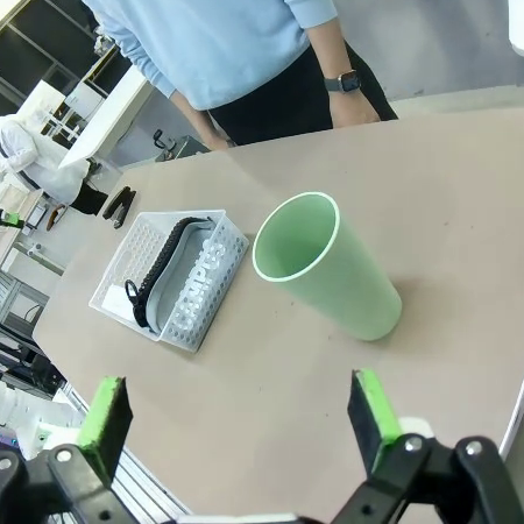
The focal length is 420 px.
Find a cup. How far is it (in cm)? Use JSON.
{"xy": [327, 264], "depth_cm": 31.0}
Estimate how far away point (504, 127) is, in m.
0.410
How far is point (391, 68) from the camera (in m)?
1.986
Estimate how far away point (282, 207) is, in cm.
37.2
